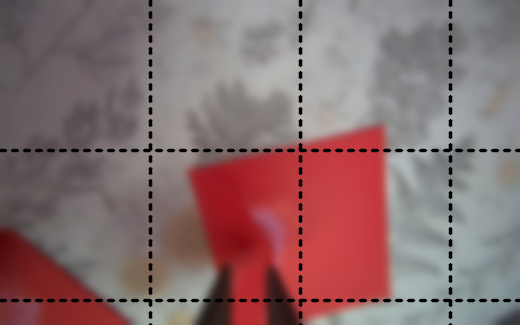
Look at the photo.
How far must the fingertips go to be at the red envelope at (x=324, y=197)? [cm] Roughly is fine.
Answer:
About 5 cm.
